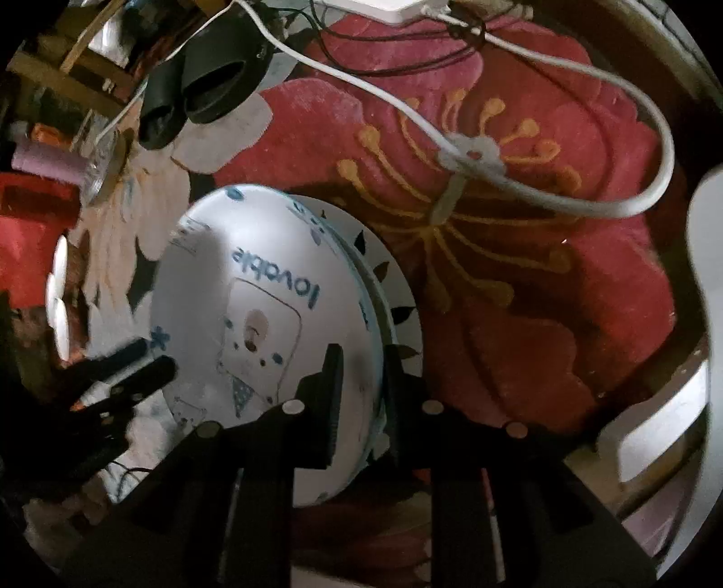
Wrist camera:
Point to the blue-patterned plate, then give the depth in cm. 318,225, 12.8 centimeters
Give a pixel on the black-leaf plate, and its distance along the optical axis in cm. 398,289, 14.6 centimeters
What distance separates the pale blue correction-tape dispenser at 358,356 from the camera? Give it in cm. No pale blue correction-tape dispenser visible.
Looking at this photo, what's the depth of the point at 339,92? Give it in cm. 19.4
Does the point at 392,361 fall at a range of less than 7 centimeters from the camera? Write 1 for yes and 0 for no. 0
